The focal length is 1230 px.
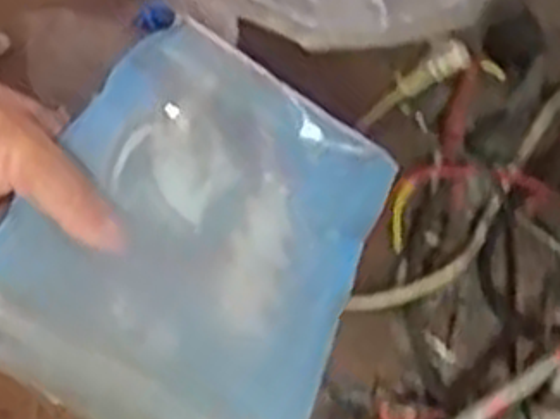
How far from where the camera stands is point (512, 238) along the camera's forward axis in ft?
2.38

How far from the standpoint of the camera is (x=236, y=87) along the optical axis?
0.60 metres

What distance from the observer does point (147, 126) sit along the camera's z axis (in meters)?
0.57

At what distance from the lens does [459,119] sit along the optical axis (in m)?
0.76

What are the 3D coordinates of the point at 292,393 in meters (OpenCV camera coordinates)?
(0.005, 0.081, 0.549)

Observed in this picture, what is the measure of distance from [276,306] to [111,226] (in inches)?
3.52

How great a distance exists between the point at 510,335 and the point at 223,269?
20.4 centimetres

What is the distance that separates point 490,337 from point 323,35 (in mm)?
198

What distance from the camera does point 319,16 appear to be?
2.373ft

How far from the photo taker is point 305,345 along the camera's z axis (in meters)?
0.56

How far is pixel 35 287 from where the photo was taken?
519mm

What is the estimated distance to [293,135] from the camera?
60.5cm

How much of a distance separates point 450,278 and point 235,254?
163mm

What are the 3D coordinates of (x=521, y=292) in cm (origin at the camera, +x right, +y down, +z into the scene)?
(13.5, 4.6, 71.1)

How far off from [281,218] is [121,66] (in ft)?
0.34

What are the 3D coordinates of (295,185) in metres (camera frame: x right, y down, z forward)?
(0.007, -0.012, 0.600)

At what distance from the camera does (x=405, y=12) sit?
2.280 feet

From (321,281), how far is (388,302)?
0.12 m
